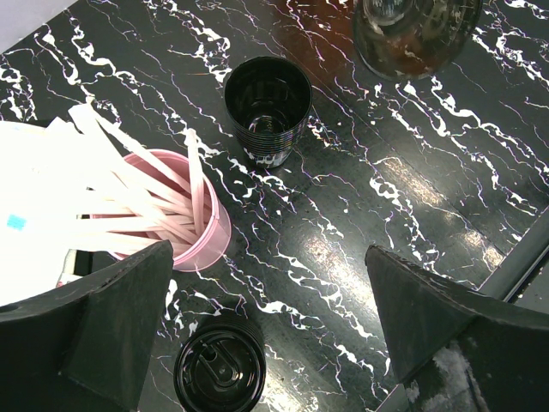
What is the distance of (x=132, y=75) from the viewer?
48.0 centimetres

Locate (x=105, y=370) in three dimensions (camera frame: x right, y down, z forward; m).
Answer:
(-0.046, 0.043, 0.089)

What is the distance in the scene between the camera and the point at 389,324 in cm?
12.3

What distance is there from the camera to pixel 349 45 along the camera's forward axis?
504 mm

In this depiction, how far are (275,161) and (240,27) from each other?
0.236 m

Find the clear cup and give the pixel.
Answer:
(413, 33)

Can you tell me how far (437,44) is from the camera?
9.73 inches

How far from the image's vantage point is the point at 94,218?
0.286 metres

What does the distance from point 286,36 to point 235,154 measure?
0.203m

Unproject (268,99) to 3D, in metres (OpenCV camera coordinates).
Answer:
(-0.008, -0.130, 0.395)

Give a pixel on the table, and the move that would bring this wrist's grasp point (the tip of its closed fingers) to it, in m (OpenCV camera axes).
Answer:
(268, 250), offset (-0.008, 0.034, 0.289)

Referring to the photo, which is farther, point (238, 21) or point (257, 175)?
point (238, 21)

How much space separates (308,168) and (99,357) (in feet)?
1.307

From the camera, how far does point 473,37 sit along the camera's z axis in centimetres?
51.5

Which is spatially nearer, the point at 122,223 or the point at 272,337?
the point at 122,223

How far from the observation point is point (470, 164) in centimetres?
47.3

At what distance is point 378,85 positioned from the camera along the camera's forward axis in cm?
49.2

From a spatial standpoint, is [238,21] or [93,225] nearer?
[93,225]

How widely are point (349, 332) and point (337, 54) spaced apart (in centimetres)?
39.6
